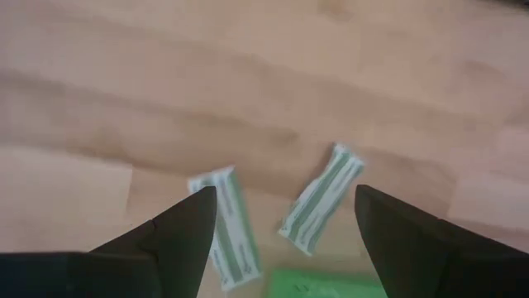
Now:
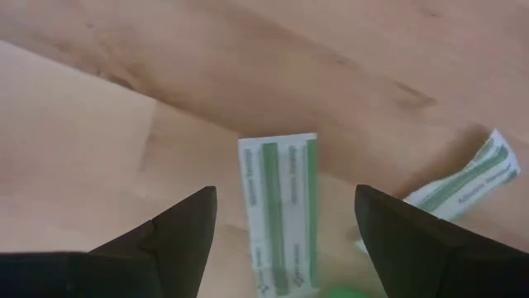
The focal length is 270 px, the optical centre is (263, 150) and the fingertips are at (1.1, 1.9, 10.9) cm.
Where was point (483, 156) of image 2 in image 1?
[333, 161]
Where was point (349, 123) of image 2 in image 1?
[252, 156]
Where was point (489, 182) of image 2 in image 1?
[347, 175]
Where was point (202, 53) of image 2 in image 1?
[157, 134]
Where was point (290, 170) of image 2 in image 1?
[223, 192]
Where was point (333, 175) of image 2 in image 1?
[251, 189]
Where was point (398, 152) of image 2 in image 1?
[287, 167]
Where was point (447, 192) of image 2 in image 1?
[325, 186]
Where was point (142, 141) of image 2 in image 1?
[125, 192]
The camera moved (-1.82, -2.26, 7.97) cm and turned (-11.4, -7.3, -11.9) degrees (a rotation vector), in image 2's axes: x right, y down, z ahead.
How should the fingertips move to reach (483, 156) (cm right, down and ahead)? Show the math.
In image 1: (333, 161)
Lens distortion: small
Without the rotation = (333, 161) rotated by (11.4, 7.3, 11.9) degrees = (373, 125)
Disparity in x = 373 − 483 = -110 px
Pixels from centre = 373 − 263 = 110 px
Depth = (focal length × move right − pixels from centre × move ahead) / disparity = (270 × (-1.82) − 110 × 7.97) / (-110) = (-491.4 − 876.7) / (-110) = -1368.1 / (-110) = 12.4 cm
Right of the camera = (x − centre x) × depth / focal length = (483 − 263) × 12.4 / 270 = 10.1 cm
Down from the camera = (y − centre y) × depth / focal length = (156 − 150) × 12.4 / 270 = 0.3 cm
Offset = (right, down, depth) − fingertips = (10.1, 0.3, 12.4) − (1.1, 1.9, 10.9) = (9.0, -1.6, 1.5) cm
Between the fingers? no
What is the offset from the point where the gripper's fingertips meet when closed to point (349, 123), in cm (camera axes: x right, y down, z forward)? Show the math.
In image 1: (252, 156)
Lens distortion: small
Without the rotation = (252, 156) rotated by (11.4, 7.3, 11.9) degrees = (291, 103)
Disparity in x = 291 − 349 = -58 px
Pixels from centre = 291 − 263 = 28 px
Depth = (focal length × move right − pixels from centre × move ahead) / disparity = (270 × (-1.82) − 28 × 7.97) / (-58) = (-491.4 − 223.16) / (-58) = -714.56 / (-58) = 12.3 cm
Right of the camera = (x − centre x) × depth / focal length = (349 − 263) × 12.3 / 270 = 3.9 cm
Down from the camera = (y − centre y) × depth / focal length = (123 − 150) × 12.3 / 270 = -1.2 cm
Offset = (right, down, depth) − fingertips = (3.9, -1.2, 12.3) − (1.1, 1.9, 10.9) = (2.8, -3.1, 1.4) cm
Between the fingers? no
